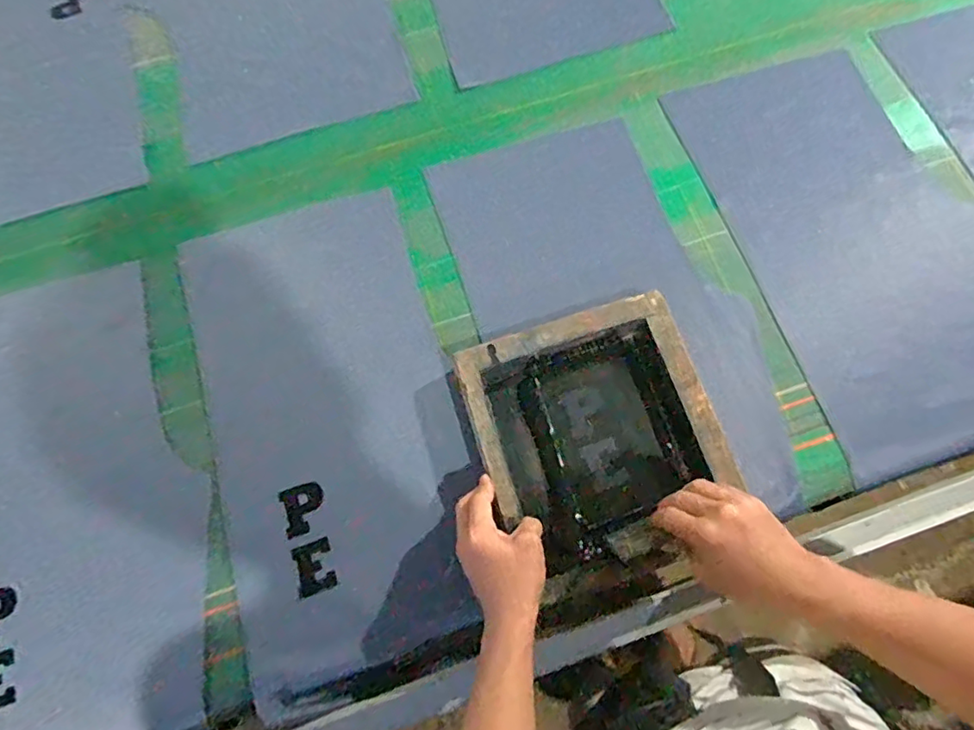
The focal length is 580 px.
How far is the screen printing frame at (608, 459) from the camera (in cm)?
62.7
